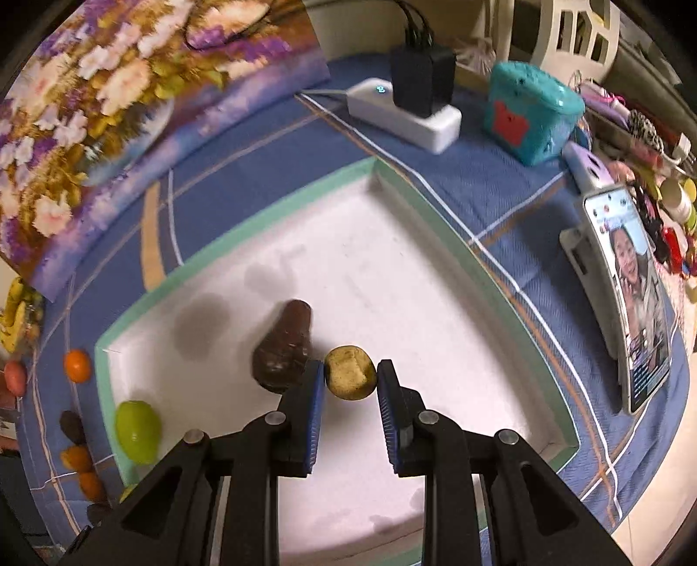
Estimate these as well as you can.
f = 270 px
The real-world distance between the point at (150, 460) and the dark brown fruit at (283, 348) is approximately 0.151 meters.
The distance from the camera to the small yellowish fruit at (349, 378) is 0.110 meters.
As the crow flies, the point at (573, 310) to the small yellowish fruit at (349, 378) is 0.166 meters.
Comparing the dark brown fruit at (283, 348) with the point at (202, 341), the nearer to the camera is the dark brown fruit at (283, 348).
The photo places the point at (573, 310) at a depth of 0.141 meters.
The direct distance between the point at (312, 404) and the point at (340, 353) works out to 0.035 meters.
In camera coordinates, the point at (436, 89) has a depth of 0.153 meters.
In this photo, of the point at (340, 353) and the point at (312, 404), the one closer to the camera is the point at (312, 404).
